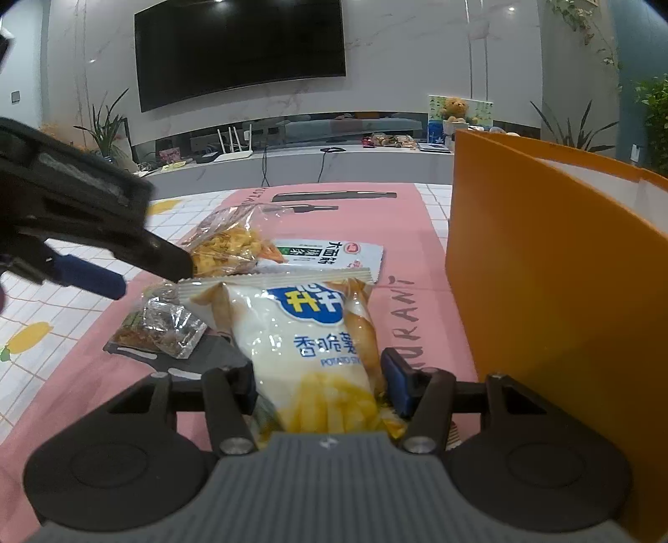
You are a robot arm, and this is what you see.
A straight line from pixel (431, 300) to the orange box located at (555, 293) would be 13.6cm long.
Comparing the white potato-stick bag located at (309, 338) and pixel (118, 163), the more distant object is pixel (118, 163).
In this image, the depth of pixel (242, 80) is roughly 133.7cm.
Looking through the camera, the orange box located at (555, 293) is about 7.7cm away.
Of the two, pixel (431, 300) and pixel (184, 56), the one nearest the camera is pixel (431, 300).
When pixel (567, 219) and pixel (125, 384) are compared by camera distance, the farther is pixel (125, 384).
